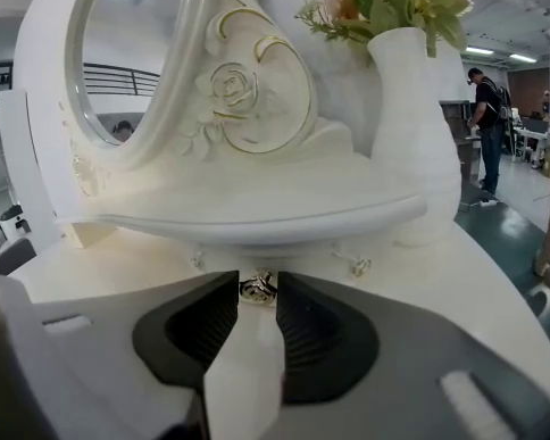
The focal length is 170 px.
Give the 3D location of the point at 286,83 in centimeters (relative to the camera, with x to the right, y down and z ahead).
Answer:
(1.6, -14.5, 14.9)

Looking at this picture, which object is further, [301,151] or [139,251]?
[139,251]

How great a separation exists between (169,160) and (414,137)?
1.026ft

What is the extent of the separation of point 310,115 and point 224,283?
0.586ft

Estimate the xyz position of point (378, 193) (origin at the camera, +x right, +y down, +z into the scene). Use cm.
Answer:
(5.5, -1.2, 8.3)

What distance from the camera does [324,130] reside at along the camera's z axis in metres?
0.174

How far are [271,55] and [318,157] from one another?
0.129m

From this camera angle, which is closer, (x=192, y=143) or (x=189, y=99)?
(x=189, y=99)

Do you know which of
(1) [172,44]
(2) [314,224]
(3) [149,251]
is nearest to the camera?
(2) [314,224]

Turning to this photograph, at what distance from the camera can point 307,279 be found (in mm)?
101

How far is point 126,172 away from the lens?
26.1 centimetres

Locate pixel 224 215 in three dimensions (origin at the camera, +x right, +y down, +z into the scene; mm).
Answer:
(-30, -2, 101)

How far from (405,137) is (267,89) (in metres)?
0.147

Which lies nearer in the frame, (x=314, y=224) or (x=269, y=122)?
(x=314, y=224)

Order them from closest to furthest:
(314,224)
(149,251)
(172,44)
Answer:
1. (314,224)
2. (172,44)
3. (149,251)

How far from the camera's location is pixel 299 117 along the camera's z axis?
0.549ft

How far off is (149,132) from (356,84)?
29.4 centimetres

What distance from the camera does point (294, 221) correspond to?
0.083 meters

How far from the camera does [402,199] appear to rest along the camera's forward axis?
73mm

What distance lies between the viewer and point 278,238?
0.085 meters

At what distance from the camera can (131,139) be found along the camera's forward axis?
8.56 inches

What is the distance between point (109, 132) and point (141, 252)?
291 mm

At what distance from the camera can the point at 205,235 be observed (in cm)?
9.7
